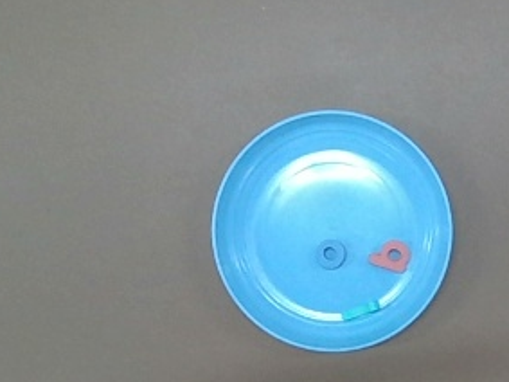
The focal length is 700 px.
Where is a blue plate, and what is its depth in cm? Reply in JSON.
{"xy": [331, 229], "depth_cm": 59.2}
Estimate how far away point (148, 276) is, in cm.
60.4
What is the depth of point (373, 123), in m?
0.56
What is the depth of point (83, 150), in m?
0.59
